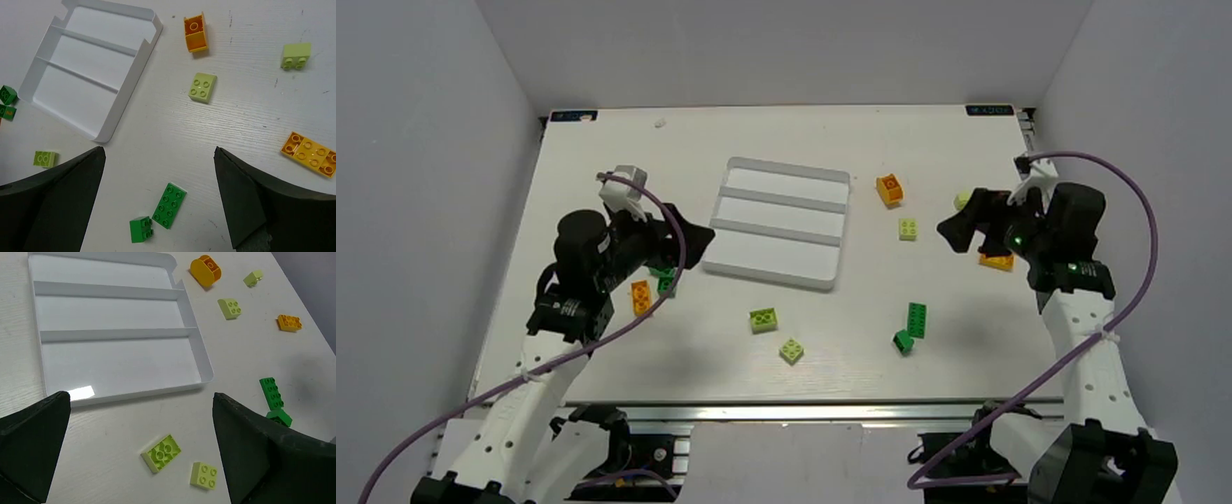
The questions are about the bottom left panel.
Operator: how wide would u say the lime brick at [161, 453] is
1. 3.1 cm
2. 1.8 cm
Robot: 1
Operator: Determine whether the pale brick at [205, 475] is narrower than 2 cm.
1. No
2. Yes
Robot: 1
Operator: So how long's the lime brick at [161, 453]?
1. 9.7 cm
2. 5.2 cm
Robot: 2
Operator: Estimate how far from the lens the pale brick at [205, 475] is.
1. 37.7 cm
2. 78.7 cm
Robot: 1
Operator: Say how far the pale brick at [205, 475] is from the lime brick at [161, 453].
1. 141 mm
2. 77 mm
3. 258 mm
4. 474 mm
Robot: 2
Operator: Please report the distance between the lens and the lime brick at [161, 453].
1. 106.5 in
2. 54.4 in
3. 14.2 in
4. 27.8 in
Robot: 3
